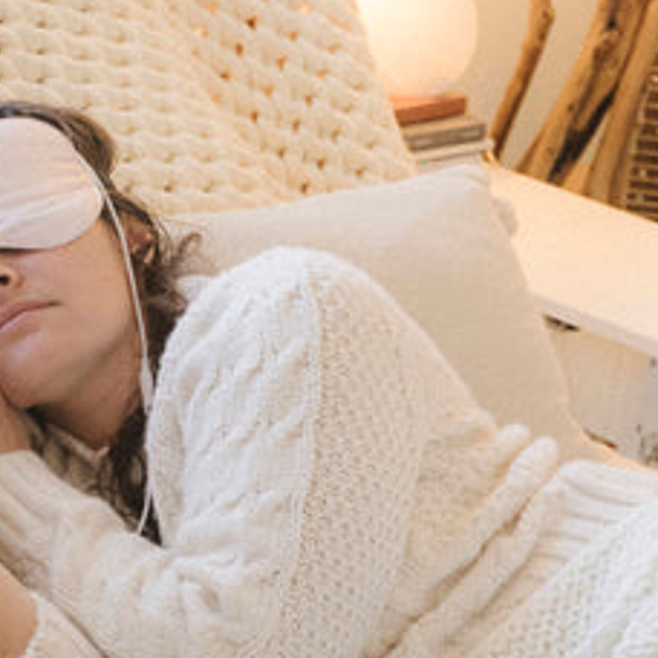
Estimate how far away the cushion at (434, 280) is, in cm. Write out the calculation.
Endpoints: (178, 226), (583, 432)
Physical size ≈ 35.3 cm
Size in the image = √((583 − 178)² + (432 − 226)²) = 454 px
Focal length ≈ 1780 px
Distance from the camera = focal length × physical size ÷ size in the image = 1780 × 35.3 ÷ 454 = 138.4 cm
